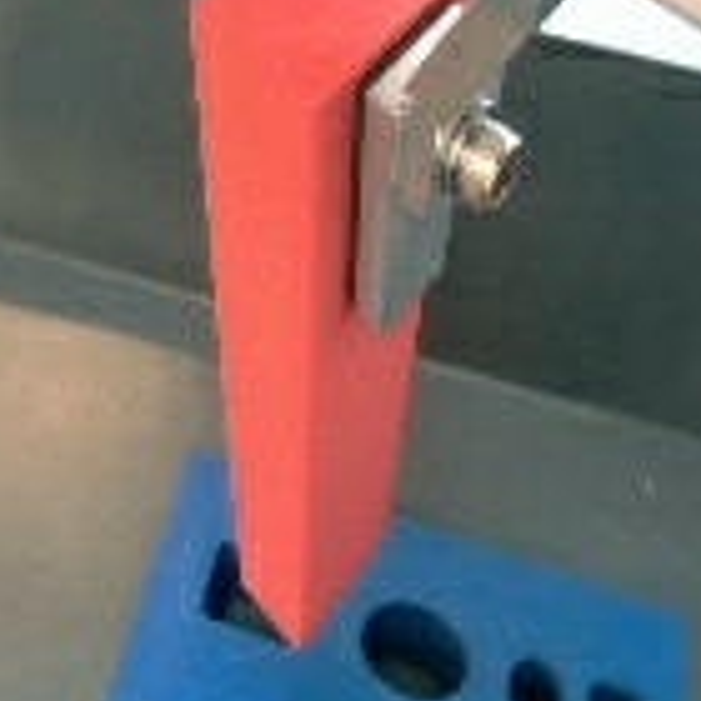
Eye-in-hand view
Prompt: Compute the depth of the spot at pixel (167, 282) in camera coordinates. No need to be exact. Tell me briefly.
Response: About 0.48 meters.

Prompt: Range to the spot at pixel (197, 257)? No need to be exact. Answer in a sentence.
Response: Its depth is about 0.46 meters.

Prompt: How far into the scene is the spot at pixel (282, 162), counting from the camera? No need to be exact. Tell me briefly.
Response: 0.12 meters or so.

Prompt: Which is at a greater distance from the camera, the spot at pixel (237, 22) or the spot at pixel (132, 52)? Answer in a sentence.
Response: It's the spot at pixel (132, 52).

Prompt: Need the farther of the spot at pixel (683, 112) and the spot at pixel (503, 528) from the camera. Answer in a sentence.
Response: The spot at pixel (503, 528) sits farther back.

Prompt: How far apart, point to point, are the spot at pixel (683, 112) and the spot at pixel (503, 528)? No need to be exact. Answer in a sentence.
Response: I'd say 0.17 meters.

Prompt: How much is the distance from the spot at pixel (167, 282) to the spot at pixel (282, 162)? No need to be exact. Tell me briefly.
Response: ~0.37 meters

